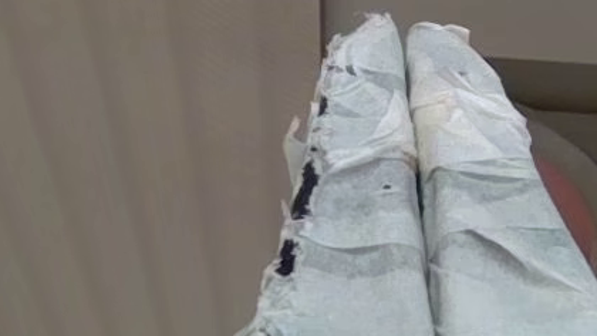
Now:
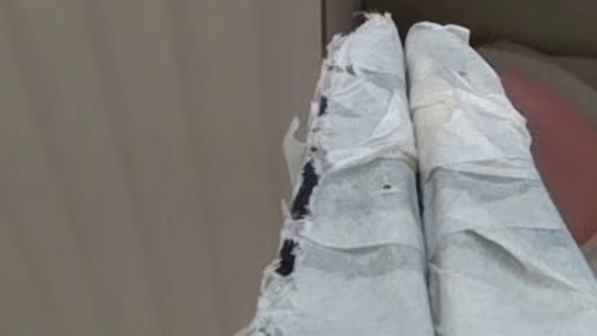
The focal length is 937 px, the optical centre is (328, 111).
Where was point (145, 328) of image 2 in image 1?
out of view
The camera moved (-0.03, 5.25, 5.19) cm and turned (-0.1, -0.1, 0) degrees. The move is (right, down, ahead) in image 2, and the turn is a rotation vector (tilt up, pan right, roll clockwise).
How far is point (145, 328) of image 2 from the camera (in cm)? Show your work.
Same point in image 1: out of view, so can't triangulate
Depth ~ 70.0 cm
